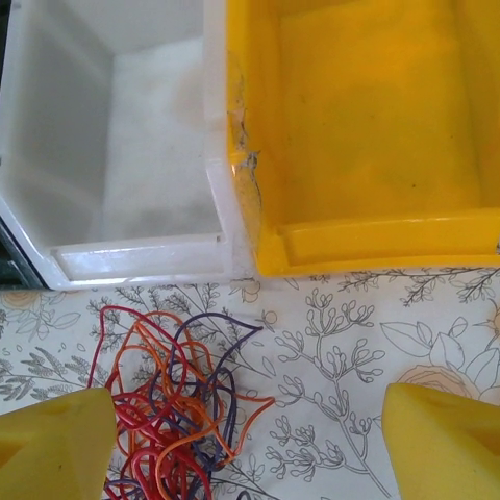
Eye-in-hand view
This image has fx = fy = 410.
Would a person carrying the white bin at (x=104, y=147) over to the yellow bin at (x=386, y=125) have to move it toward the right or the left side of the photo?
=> Right.
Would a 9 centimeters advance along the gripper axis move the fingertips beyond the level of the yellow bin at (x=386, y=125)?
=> No.
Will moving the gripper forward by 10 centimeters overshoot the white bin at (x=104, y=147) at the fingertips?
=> No.
